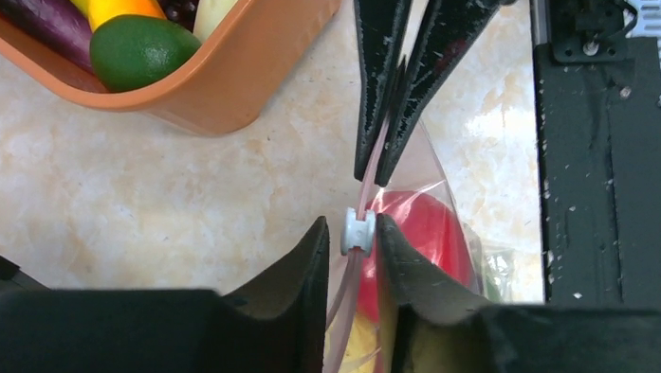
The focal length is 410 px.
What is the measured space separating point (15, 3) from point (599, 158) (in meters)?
0.51

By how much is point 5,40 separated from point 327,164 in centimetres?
25.8

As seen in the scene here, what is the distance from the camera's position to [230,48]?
265mm

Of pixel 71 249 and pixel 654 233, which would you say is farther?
pixel 71 249

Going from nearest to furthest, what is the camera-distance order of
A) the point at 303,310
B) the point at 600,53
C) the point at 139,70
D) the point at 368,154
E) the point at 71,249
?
the point at 303,310 < the point at 368,154 < the point at 139,70 < the point at 600,53 < the point at 71,249

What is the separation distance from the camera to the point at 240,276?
40.2cm

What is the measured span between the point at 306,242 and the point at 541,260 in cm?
32.8

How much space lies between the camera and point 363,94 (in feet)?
0.42

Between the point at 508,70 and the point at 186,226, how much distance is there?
0.36 m

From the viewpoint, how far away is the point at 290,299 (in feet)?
0.25

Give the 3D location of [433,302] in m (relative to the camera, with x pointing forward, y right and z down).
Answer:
(0.077, 0.019, 0.022)

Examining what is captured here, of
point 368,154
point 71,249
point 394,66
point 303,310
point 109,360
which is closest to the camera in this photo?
point 109,360

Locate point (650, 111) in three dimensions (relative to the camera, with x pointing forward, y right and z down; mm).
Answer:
(364, 302, -71)

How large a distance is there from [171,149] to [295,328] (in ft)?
1.28

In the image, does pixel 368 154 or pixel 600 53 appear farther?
pixel 600 53

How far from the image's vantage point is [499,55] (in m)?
0.40

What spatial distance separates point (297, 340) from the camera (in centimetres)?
8.1

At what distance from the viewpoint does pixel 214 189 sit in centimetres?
41.6

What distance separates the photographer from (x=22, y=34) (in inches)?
12.88

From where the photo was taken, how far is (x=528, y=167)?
0.38m

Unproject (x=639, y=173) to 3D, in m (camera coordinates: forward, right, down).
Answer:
(0.360, 0.286, -0.012)

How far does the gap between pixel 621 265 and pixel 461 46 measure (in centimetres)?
34.8

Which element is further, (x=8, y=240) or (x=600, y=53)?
(x=8, y=240)
